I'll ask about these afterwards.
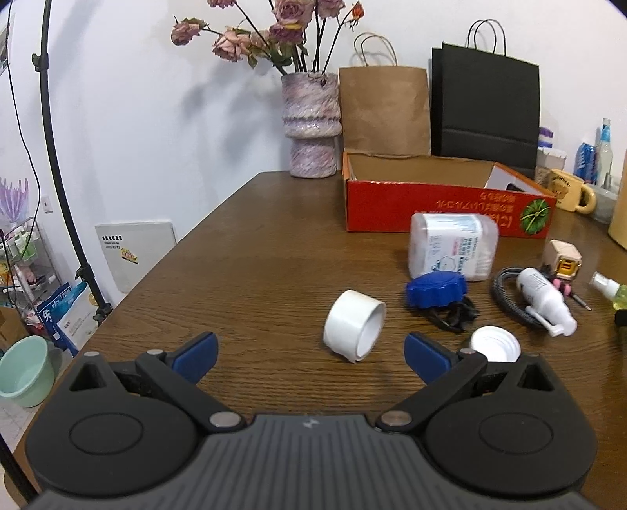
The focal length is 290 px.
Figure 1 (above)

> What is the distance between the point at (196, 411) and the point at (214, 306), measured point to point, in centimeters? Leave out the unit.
21.7
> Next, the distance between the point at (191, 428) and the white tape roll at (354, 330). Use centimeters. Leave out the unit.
14.0
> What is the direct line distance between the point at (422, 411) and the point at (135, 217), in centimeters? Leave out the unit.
110.9
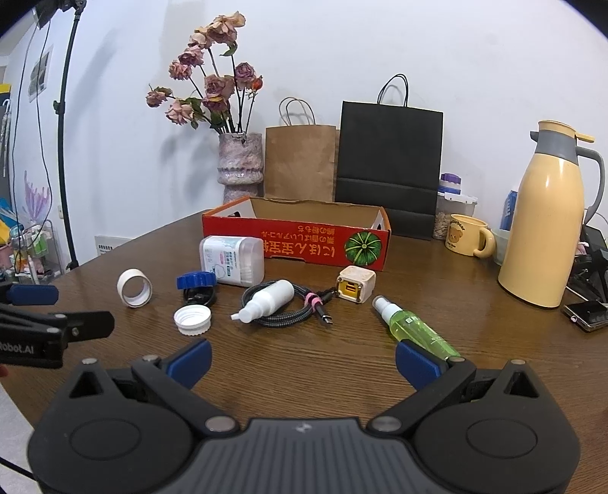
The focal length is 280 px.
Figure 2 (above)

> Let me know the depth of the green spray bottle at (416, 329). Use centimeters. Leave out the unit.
26.0
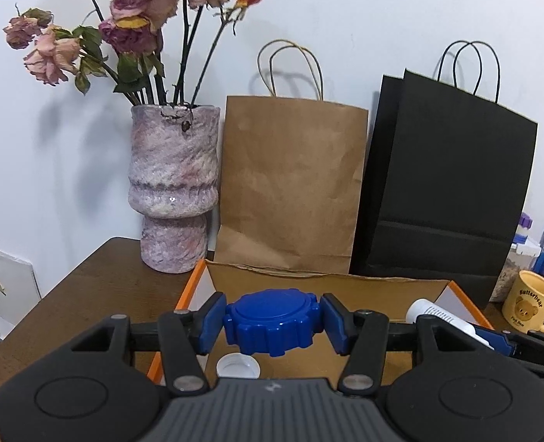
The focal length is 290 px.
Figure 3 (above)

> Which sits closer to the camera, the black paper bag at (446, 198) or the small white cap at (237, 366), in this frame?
small white cap
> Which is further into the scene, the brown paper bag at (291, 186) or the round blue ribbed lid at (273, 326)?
brown paper bag
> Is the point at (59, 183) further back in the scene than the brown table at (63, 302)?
Yes.
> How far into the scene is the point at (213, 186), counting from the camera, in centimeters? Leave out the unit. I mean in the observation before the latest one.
90.1
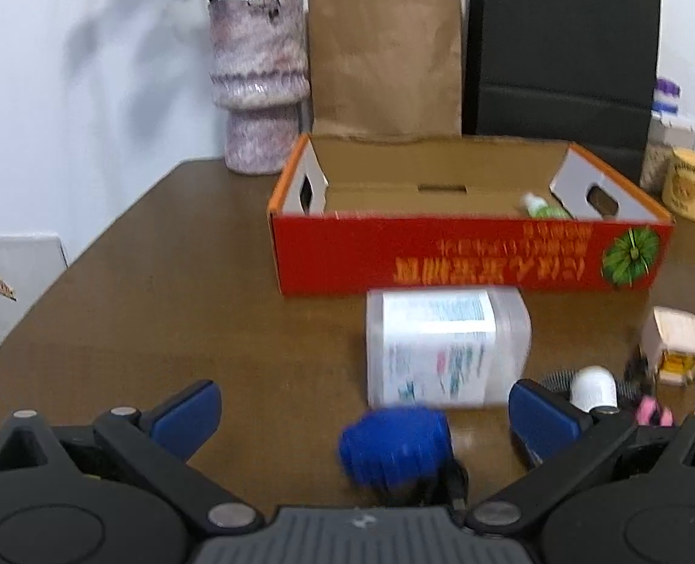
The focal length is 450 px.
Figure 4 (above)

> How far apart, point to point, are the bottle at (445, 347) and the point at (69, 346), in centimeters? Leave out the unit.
27.8
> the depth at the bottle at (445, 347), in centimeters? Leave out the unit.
22.0
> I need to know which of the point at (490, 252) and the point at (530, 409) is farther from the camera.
point at (490, 252)
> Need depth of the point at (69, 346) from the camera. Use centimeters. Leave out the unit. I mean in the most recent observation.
30.2
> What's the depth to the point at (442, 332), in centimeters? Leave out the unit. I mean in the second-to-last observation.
8.1
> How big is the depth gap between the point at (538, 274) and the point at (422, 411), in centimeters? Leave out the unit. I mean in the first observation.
16.6
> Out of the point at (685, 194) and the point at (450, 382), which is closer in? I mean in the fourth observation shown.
point at (450, 382)
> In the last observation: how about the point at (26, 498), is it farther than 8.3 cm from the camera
No.
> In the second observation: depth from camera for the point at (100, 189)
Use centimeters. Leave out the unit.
104.7
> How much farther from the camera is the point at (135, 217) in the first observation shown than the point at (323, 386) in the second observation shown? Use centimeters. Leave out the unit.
69.1
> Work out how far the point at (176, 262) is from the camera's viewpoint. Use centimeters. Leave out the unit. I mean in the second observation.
46.9
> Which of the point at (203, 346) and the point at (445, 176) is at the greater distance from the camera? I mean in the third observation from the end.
point at (445, 176)
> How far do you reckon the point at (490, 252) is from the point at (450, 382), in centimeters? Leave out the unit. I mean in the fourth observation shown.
13.0
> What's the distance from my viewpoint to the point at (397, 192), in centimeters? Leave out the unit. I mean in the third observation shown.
35.0
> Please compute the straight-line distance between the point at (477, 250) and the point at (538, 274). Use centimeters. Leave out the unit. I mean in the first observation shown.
7.3
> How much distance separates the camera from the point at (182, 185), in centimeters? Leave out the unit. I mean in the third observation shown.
35.9
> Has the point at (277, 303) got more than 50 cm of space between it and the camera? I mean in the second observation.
No.
